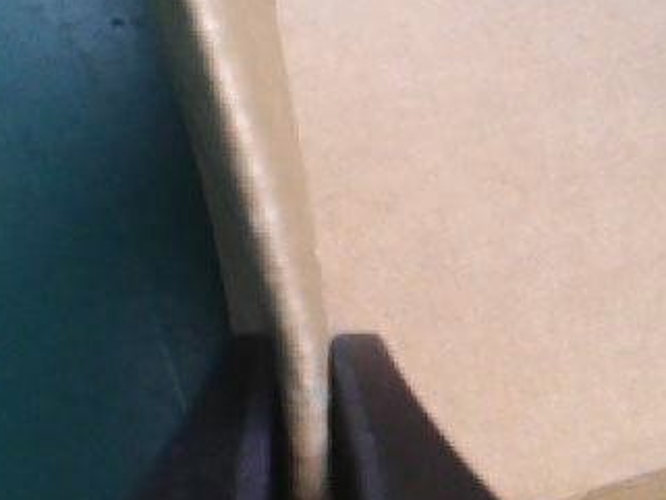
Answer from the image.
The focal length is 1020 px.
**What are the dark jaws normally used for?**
Grasping and holding things

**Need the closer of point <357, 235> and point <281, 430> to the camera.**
point <281, 430>

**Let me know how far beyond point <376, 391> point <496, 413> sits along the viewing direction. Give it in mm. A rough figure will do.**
121

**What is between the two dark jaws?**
A tan, cardboard-like edge is between the two dark jaws.

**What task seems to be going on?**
Gripping a tan, cardboard-like edge

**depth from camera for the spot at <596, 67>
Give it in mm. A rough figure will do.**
209

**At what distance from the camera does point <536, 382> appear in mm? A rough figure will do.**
223

